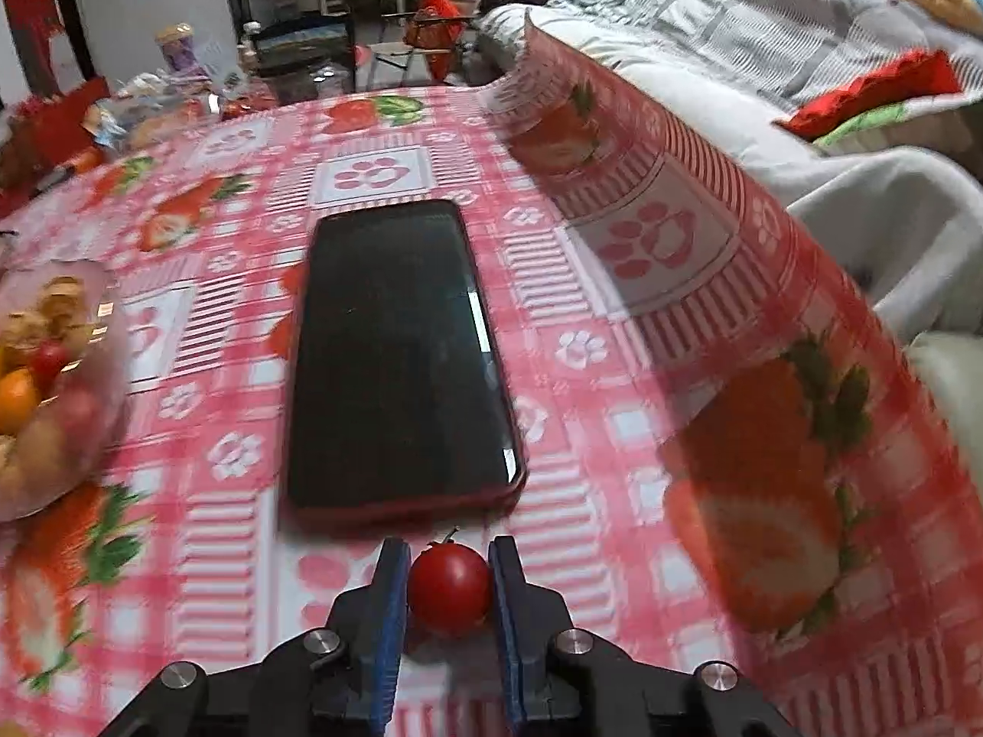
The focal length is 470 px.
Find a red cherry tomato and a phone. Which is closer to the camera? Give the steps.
Red cherry tomato: at (450, 578), depth ≈ 10.6 cm
Phone: at (399, 423), depth ≈ 14.3 cm
Comparison: 10.6 < 14.3
Closer: red cherry tomato
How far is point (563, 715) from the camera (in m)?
0.065
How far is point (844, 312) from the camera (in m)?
0.094
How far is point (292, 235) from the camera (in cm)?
22.3
